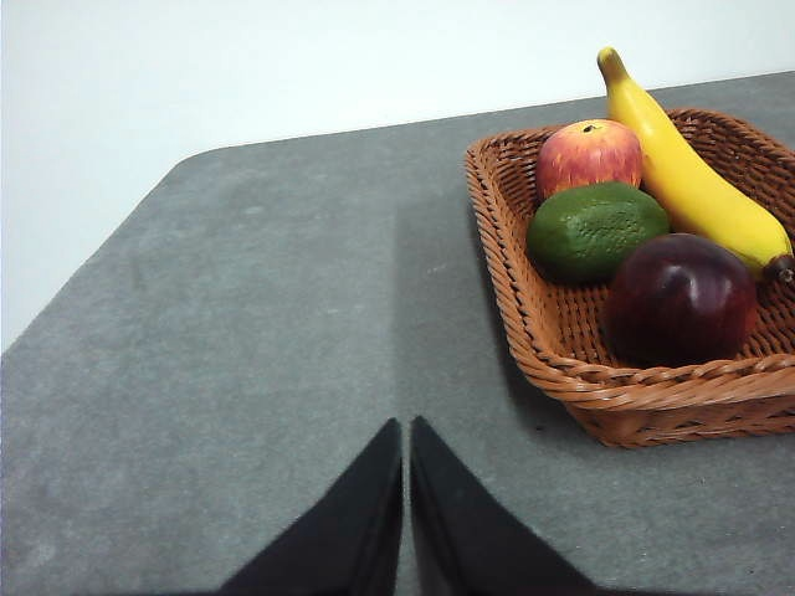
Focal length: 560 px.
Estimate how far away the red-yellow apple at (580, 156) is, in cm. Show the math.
True size: about 6.4 cm
Edge pixels: (538, 161), (640, 151)
Size in pixels = sqrt((640 - 538)^2 + (161 - 151)^2) = 102 px
Depth = focal length * true size / size in pixels = 560 * 6.4 / 102 = 35.1 cm
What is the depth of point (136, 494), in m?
0.26
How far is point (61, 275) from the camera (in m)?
0.78
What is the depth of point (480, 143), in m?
0.42
